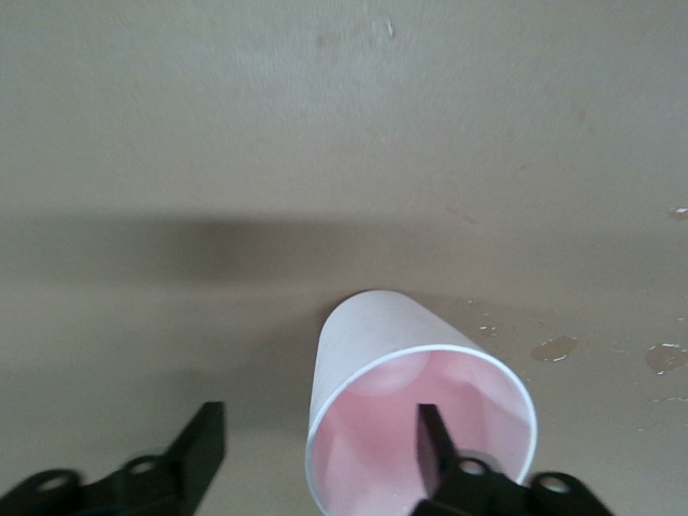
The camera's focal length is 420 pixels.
### Which one is less deep in the scene, the point at (148, 186) or the point at (524, 335)?
Closer: the point at (148, 186)

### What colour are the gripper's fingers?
The gripper's fingers are black.

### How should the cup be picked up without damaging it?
Grip it gently by its wall, with just enough force to hold it, so it doesn't get squashed or slip.

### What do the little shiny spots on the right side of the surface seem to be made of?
They look like drops of water or another clear liquid.

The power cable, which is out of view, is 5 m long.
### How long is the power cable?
The power cable is 5 m long.

### How far is the point at (565, 318) to the cup at (388, 333)?
Straight line: 12.9 centimetres.

